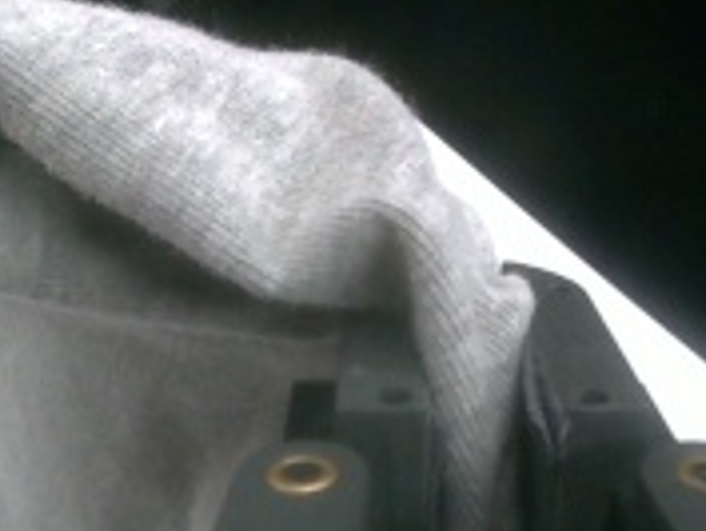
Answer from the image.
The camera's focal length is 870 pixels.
Q: Depth of the spot at pixel (x=648, y=149) from the viewer, in cm? Round it. Just the number.
A: 123
Q: camera to the spot at pixel (x=684, y=25) longer than camera to the spot at pixel (x=576, y=413)? Answer yes or no.
A: Yes
Q: Length of the straight line joining the spot at pixel (x=420, y=401) and the spot at pixel (x=113, y=105), in cm? Round it. Just the number.
A: 4
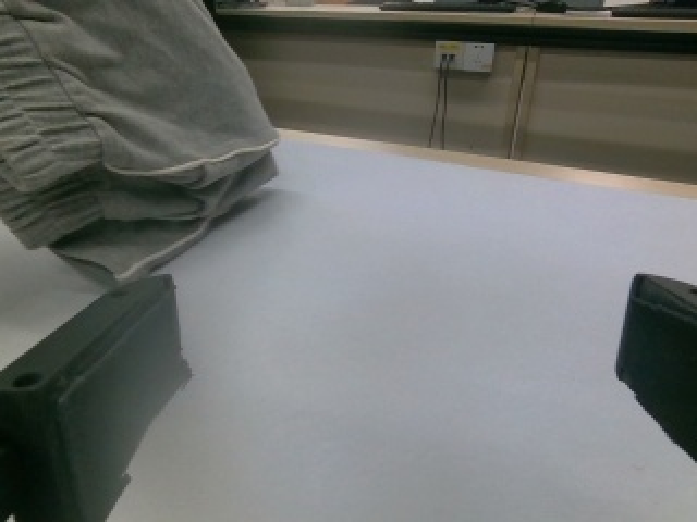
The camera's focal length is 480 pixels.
Q: Depth of the spot at pixel (x=486, y=183) from the viewer, in cm? Round it. Just the number.
A: 40
Q: camera to the spot at pixel (x=515, y=31) longer than camera to the spot at pixel (x=49, y=379)? Answer yes or no.
A: Yes
Q: Length of the straight line joining the spot at pixel (x=486, y=183) and the spot at pixel (x=49, y=379), in cm? Round it. Just the number.
A: 38
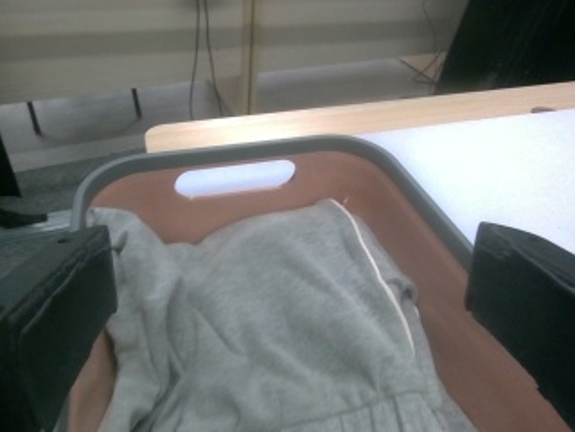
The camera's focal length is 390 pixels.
Q: Depth of the spot at pixel (x=17, y=56) from the viewer, in cm? Round it. Just the number.
A: 113
Q: camera to the spot at pixel (x=203, y=391) longer than camera to the spot at pixel (x=313, y=92)? Answer yes or no.
A: No
Q: Length of the straight line joining the spot at pixel (x=203, y=391) and the spot at pixel (x=121, y=348), in cm? Round it. Just the number.
A: 4
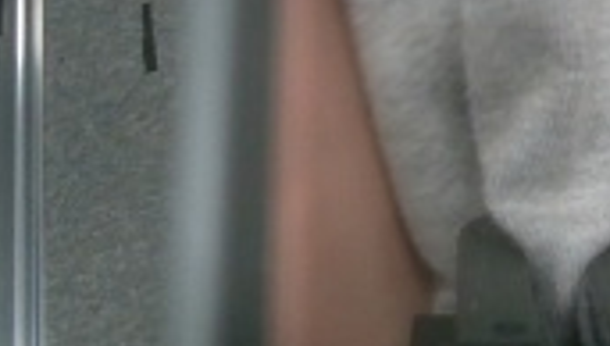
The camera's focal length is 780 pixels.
Q: Depth of the spot at pixel (x=83, y=23) from the viewer, in cm? Round it. Just the number.
A: 111
Q: camera to the spot at pixel (x=519, y=5) longer than camera to the spot at pixel (x=87, y=16)? Answer yes or no.
A: No
Q: Length of the straight line joining the spot at pixel (x=87, y=16) and the spot at pixel (x=433, y=140), in cm? Round it. Just the number.
A: 106
